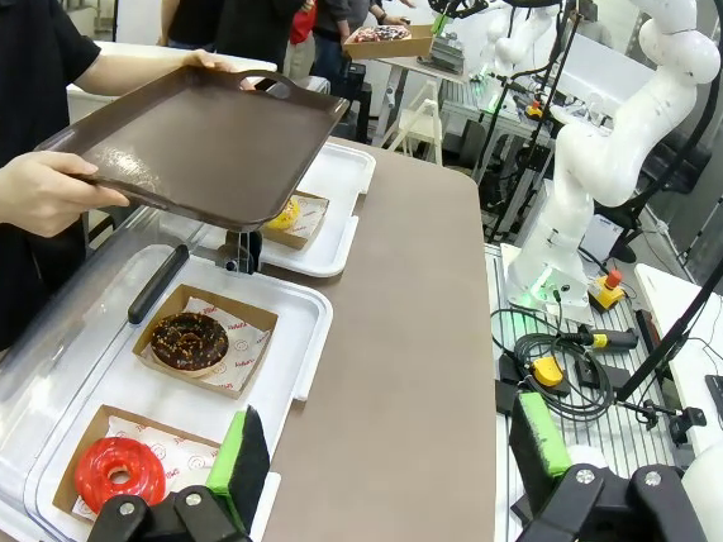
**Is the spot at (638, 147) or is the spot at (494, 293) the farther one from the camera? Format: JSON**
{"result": "spot at (494, 293)"}

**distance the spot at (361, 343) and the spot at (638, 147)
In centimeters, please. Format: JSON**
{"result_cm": 64.2}

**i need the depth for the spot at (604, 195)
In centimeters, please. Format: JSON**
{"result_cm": 81.8}

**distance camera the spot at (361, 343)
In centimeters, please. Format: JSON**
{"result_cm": 61.9}

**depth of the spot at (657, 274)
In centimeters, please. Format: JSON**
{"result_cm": 116.2}

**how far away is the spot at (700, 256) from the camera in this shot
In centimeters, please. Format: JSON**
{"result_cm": 284.5}

